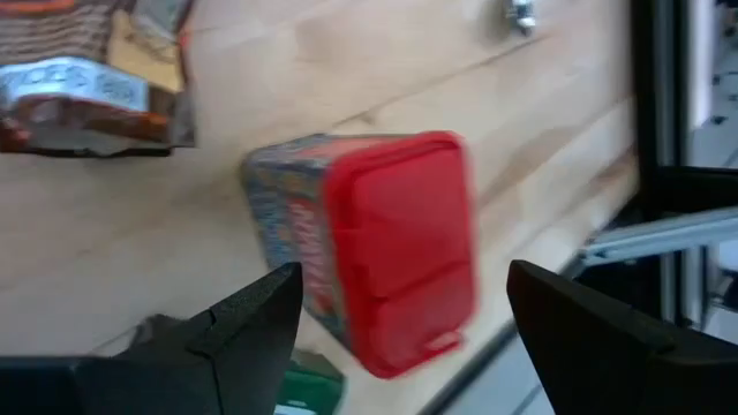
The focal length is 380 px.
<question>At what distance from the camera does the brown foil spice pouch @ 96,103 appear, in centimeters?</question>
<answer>9.6 cm</answer>
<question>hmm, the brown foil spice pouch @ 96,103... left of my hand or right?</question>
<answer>left</answer>
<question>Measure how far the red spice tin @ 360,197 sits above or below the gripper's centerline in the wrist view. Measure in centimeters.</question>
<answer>2.7 cm up</answer>
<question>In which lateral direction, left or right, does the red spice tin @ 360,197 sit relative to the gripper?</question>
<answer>left</answer>
